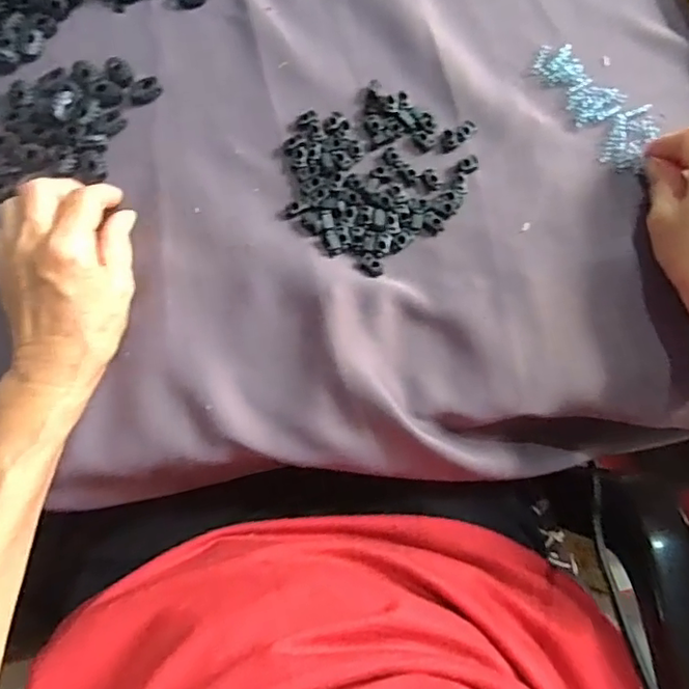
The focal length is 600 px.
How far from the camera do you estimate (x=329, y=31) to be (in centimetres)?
41.2

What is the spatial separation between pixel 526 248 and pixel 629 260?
6.4 cm

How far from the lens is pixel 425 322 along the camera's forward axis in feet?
1.196

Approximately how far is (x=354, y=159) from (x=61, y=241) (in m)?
0.189

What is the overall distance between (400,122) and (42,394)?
0.275 m

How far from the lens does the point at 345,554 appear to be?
35.4 cm

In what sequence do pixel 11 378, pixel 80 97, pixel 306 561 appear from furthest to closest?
pixel 80 97 → pixel 306 561 → pixel 11 378

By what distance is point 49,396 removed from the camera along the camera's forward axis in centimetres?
31.5

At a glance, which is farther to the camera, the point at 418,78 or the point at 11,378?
the point at 418,78

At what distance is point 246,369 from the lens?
35.4cm

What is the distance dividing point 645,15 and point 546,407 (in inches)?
12.25

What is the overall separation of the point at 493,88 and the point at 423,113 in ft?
0.183

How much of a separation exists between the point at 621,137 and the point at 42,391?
0.394 m

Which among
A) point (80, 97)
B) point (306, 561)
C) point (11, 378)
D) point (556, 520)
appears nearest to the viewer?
point (11, 378)

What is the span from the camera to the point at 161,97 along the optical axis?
1.305 feet

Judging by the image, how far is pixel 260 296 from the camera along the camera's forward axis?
360mm

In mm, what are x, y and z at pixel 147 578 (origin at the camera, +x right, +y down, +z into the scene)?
(-115, 131, 372)

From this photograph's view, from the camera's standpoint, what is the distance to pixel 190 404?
0.351 meters

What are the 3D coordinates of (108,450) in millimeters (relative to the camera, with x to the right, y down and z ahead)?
(-133, 57, 349)

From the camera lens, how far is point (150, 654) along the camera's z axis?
0.337m

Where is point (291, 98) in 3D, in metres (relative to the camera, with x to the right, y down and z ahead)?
(-0.038, -0.175, 0.399)

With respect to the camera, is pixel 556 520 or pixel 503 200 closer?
pixel 503 200

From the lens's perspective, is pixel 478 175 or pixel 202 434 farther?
pixel 478 175
